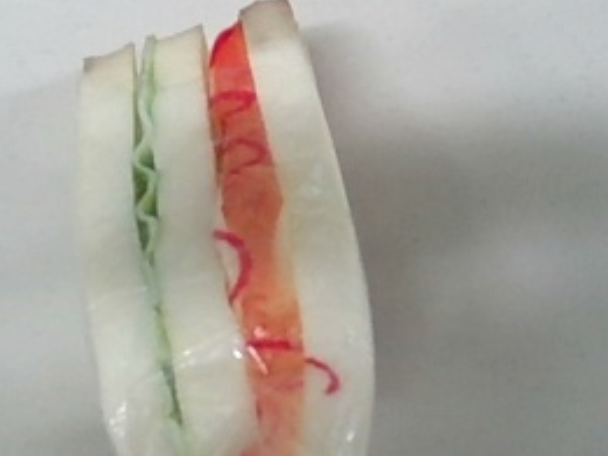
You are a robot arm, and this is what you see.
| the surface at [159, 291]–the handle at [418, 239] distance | can't see any handle |
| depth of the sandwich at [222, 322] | 154 mm |
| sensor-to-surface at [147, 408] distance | 149 mm |
